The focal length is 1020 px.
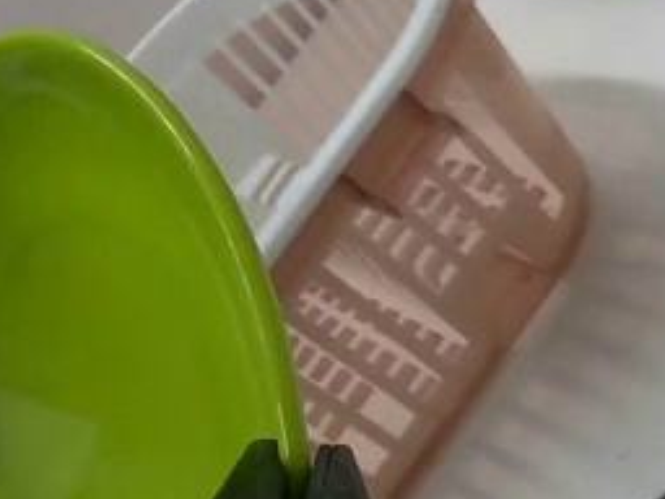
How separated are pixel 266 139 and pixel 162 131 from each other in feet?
1.84

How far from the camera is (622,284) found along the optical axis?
0.49 m

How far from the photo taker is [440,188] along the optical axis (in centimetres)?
44.7

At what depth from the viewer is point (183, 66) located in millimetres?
676

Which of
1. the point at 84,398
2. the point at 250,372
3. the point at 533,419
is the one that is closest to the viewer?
the point at 250,372

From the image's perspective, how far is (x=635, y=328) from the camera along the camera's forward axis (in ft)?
1.55

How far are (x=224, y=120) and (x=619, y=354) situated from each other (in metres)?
0.34

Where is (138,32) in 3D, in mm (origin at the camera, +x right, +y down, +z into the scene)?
(-164, -182, 881)

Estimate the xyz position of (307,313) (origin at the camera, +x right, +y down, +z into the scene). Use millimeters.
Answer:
(-10, 27, 429)

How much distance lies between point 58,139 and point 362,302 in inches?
10.59

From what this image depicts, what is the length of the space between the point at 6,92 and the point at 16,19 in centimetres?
68.9

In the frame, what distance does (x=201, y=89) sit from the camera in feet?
2.25

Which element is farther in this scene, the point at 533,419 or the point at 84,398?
the point at 533,419

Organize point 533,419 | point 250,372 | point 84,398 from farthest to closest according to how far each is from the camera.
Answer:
1. point 533,419
2. point 84,398
3. point 250,372

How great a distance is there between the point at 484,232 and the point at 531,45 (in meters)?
0.23

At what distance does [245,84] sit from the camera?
2.244ft

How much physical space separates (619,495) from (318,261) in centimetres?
16.2

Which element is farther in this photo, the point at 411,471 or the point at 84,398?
the point at 411,471

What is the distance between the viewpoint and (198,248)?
0.554 ft

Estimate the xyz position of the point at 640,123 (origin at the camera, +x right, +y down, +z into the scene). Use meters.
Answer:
(0.165, -0.067, 0.553)

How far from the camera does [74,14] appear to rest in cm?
85.3

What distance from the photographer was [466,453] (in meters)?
0.50
